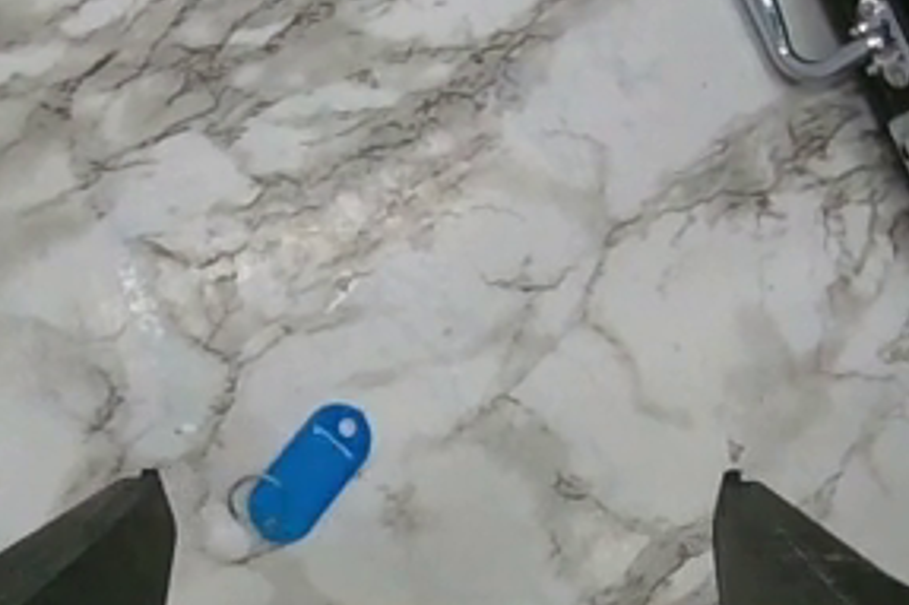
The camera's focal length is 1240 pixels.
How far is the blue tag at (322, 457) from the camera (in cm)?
38.2
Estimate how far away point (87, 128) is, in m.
0.370
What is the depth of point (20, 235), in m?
0.357
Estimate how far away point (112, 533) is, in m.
0.129
